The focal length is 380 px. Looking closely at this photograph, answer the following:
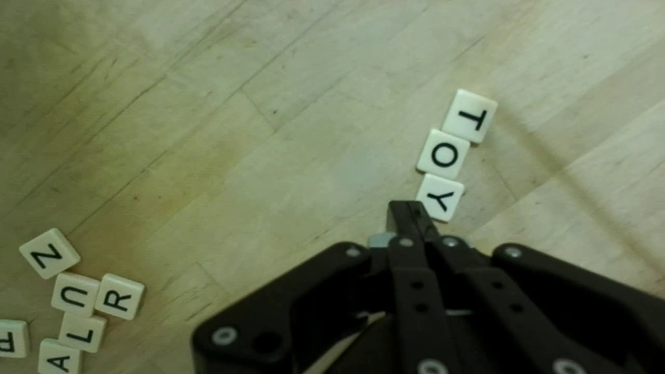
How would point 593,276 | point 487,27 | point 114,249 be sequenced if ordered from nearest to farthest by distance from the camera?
point 593,276 < point 487,27 < point 114,249

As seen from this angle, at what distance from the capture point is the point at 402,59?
15.8 cm

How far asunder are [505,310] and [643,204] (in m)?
0.140

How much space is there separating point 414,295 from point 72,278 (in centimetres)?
16.3

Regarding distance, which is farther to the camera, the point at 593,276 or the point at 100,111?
the point at 100,111

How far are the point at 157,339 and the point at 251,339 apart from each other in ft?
0.435

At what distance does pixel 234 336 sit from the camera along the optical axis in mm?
85

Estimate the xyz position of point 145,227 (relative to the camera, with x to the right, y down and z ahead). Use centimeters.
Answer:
(-8.6, 1.8, 17.4)

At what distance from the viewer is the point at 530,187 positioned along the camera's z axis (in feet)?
0.572

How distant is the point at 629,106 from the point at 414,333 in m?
0.156

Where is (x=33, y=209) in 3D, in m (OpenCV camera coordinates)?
(-0.134, 0.009, 0.170)

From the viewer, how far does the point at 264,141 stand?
165 mm

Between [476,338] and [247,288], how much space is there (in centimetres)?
12.3

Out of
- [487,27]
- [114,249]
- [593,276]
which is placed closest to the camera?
[593,276]

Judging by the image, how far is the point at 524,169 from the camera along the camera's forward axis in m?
0.172

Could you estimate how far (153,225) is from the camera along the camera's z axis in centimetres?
17.4

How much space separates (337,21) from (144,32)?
0.077 metres

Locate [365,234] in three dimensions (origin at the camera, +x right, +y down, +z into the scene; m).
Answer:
(0.014, 0.022, 0.178)

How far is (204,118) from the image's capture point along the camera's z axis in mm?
162

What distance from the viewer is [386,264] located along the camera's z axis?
0.406 feet

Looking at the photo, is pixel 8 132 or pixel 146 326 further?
pixel 146 326

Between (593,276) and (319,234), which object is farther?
(319,234)

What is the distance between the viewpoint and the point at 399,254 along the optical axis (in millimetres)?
120
